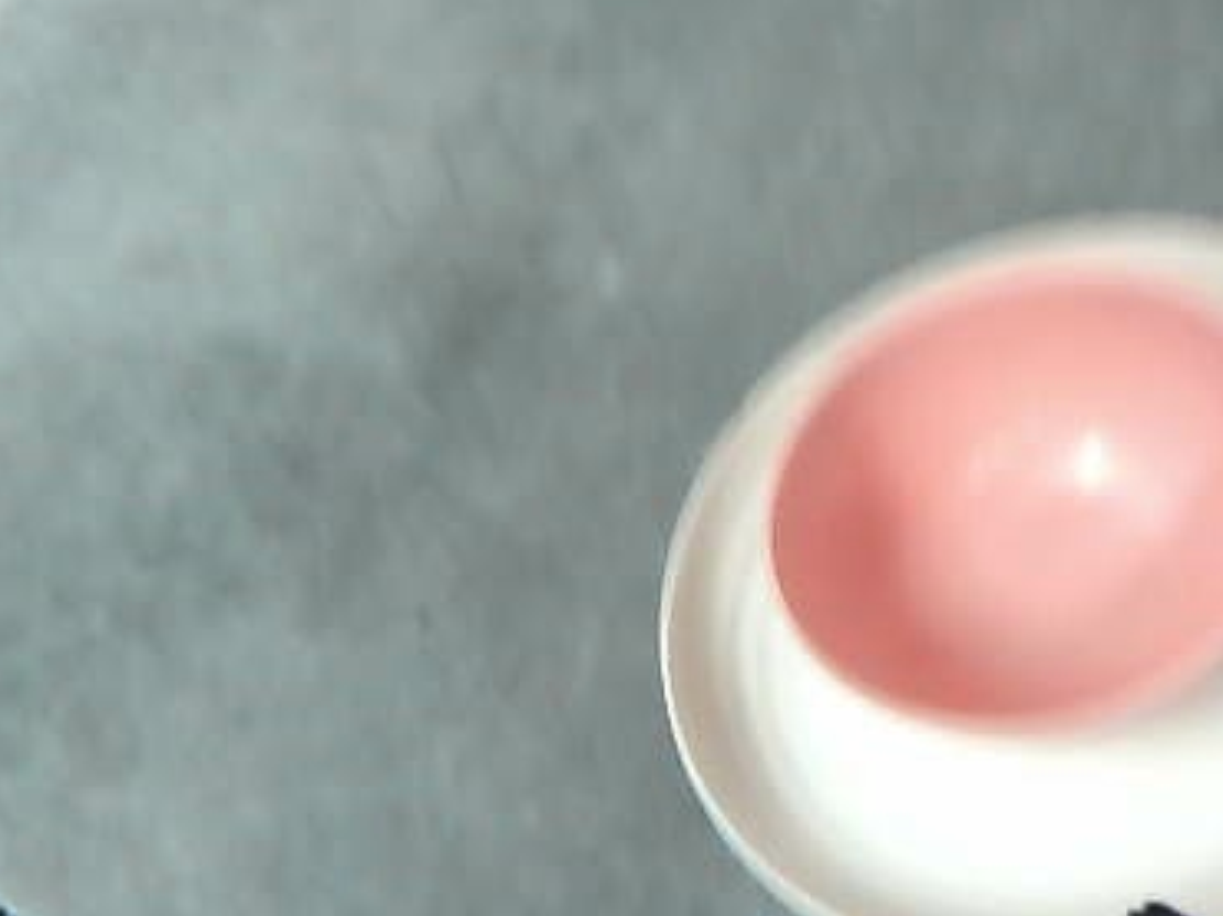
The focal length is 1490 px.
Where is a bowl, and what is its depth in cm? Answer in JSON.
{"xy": [1036, 484], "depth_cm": 40.1}
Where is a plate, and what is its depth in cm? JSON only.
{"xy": [1079, 841], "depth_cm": 35.3}
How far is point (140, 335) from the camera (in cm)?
62.4
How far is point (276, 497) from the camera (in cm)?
54.2
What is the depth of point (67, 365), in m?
0.641
